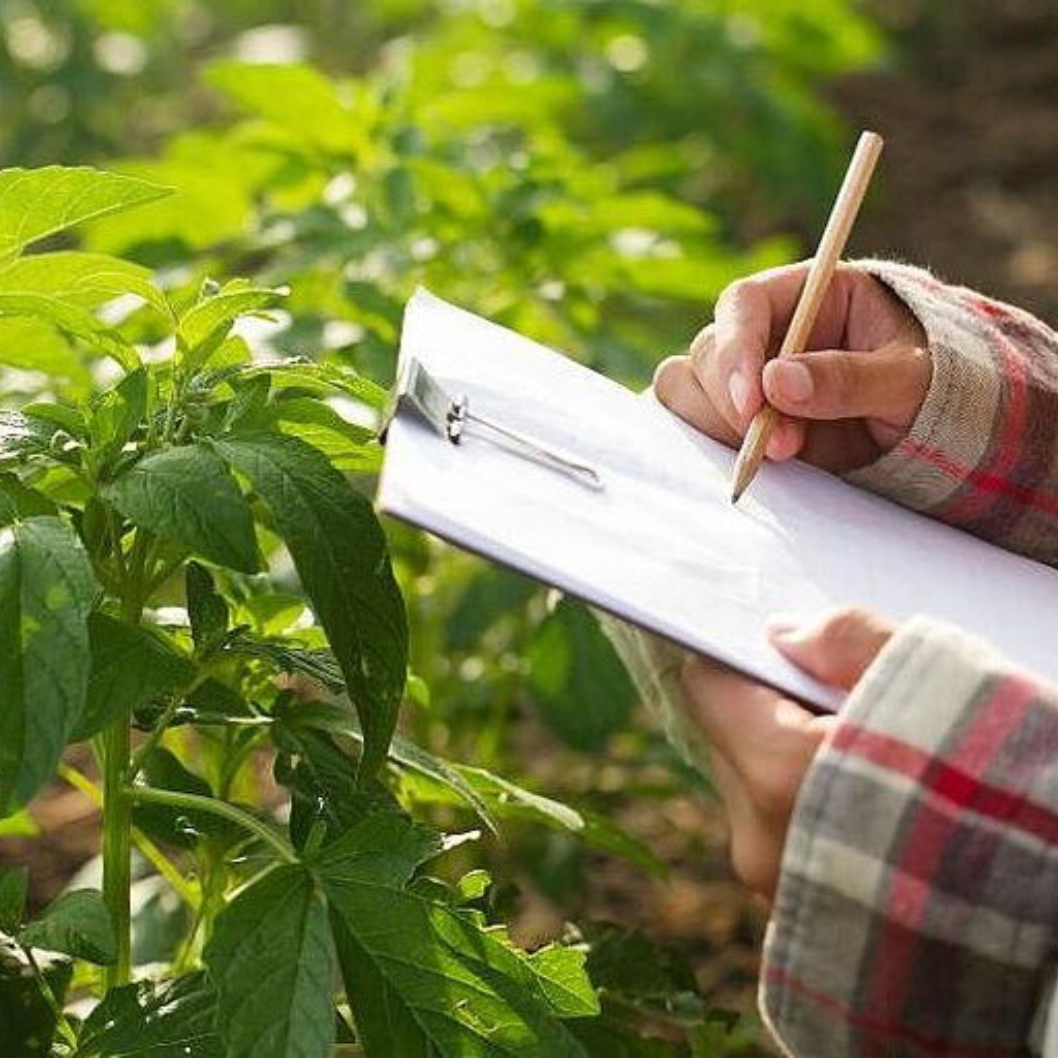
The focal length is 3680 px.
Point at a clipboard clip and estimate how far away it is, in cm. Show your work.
Location: (488, 428)
Endpoints: (397, 385), (600, 482)
Span in the image = √((600 - 397)² + (482 - 385)²) = 225 px
Actual span ≈ 6.7 cm
Distance = focal length × actual span / span in the image = 3680 × 6.7 / 225 = 109.6 cm
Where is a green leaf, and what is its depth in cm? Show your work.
Location: (337, 571)
Endpoints: (275, 434), (383, 761)
Span in the image = √((383 - 275)² + (761 - 434)²) = 344 px
Actual span ≈ 10.4 cm
Distance = focal length × actual span / span in the image = 3680 × 10.4 / 344 = 111.3 cm
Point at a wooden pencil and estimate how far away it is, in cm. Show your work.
Location: (813, 298)
Endpoints: (734, 501), (875, 133)
Span in the image = √((875 - 734)² + (501 - 133)²) = 394 px
Actual span ≈ 12.5 cm
Distance = focal length × actual span / span in the image = 3680 × 12.5 / 394 = 116.8 cm
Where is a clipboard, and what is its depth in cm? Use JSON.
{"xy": [773, 548], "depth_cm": 114.1}
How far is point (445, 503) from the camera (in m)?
1.039
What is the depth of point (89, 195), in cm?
118.3
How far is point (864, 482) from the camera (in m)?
1.232
